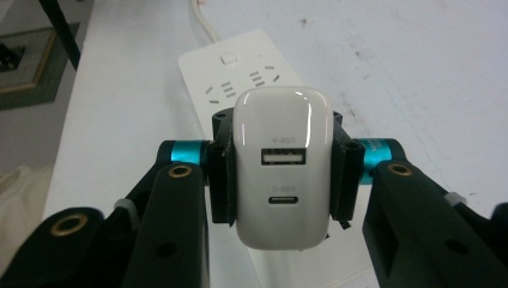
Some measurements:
Q1. Considering only the white charger and the power strip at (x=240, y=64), is the power strip in the foreground or the background?
1. the foreground
2. the background
A1. 2

Q2. For a time-of-flight sensor at the lens, would the white charger or the power strip return its echo earlier? Choose the white charger or the power strip.
1. the power strip
2. the white charger
A2. 2

